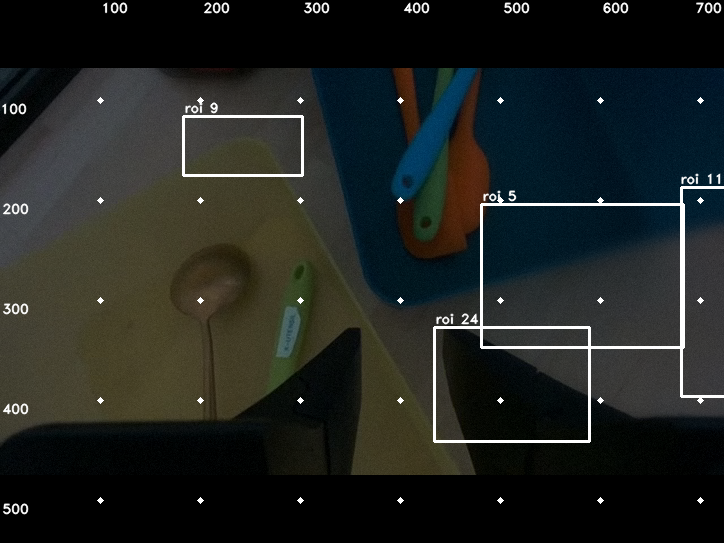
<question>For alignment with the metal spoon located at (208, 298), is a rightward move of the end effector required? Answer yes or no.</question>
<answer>no</answer>
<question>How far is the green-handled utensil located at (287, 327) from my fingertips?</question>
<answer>11.4 centimetres</answer>
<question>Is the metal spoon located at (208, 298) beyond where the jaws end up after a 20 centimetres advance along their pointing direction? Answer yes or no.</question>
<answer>no</answer>
